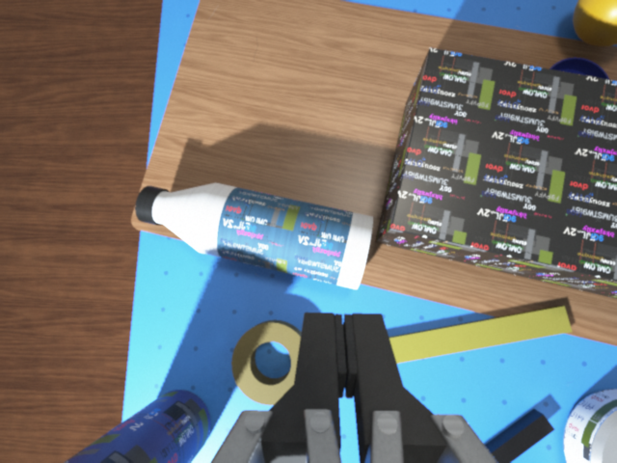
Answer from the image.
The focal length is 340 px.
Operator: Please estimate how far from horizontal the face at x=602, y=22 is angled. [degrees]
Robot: 76
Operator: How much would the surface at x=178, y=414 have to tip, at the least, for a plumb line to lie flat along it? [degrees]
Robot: 0
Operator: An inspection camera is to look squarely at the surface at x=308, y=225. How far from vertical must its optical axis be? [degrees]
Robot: 15
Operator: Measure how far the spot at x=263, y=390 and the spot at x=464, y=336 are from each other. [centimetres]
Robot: 16
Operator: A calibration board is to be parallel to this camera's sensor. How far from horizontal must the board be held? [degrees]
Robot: 9
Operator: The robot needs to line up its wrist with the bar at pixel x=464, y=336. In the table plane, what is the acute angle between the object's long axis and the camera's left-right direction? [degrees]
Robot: 11
